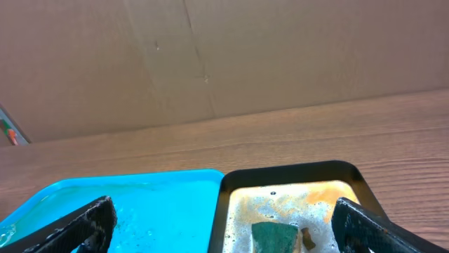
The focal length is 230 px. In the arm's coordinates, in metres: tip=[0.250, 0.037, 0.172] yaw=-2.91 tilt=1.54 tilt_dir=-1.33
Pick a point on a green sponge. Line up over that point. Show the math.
Green sponge: pixel (276, 237)
Spot straight below the gripper: below the picture
Offset right in the picture ≈ 0.025 m
Offset up in the picture ≈ 0.098 m
Picture right, in the arm's axes = (cos(yaw), sin(yaw)) = (cos(-2.91), sin(-2.91)) = (-0.973, -0.230)
Picture up, in the arm's axes = (-sin(yaw), cos(yaw)) = (0.230, -0.973)
Move = offset right × picture right + offset up × picture up = 0.025 × (-0.973, -0.230) + 0.098 × (0.230, -0.973) = (-0.002, -0.101) m
Target = tip + move = (0.250, 0.037) + (-0.002, -0.101) = (0.248, -0.064) m
Length of the move = √((-0.002)² + (-0.101)²) = 0.101 m
Lined up already (within 0.02 m)? 0.101 ≥ 0.02, so no
